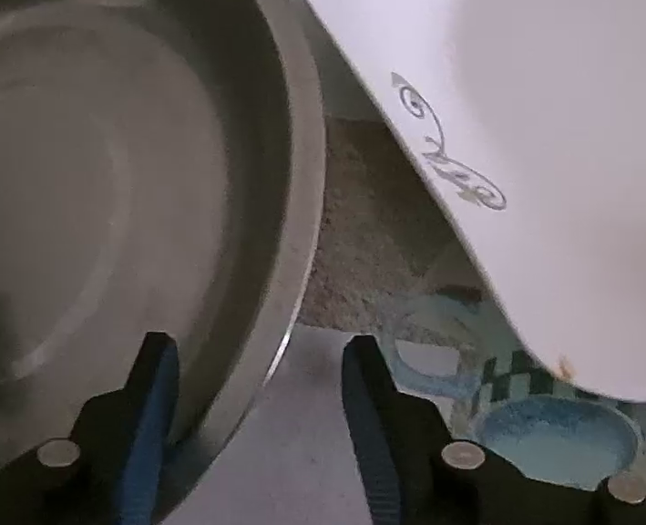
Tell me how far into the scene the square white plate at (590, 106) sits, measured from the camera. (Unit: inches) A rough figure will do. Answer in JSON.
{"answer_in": 6}
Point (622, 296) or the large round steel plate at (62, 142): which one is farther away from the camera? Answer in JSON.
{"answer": "large round steel plate at (62, 142)"}
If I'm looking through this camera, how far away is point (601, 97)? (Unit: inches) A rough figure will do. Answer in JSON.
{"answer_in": 6}
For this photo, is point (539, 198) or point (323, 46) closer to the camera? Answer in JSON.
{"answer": "point (539, 198)"}
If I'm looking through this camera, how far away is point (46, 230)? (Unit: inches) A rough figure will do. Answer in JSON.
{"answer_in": 6}
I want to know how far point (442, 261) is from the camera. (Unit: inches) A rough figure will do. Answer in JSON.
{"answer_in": 6}
